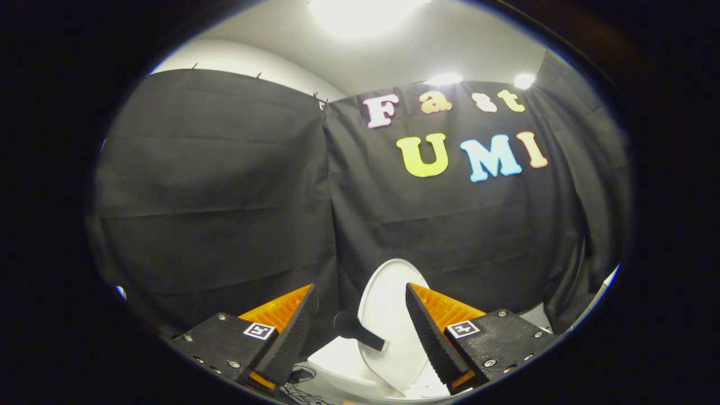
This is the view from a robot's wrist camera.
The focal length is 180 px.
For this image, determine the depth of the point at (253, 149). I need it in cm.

78.7

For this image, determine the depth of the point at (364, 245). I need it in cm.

111.4

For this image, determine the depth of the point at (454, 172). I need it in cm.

106.5

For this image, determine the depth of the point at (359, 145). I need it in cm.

122.8

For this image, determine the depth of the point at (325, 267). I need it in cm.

99.3

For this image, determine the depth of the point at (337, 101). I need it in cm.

136.2

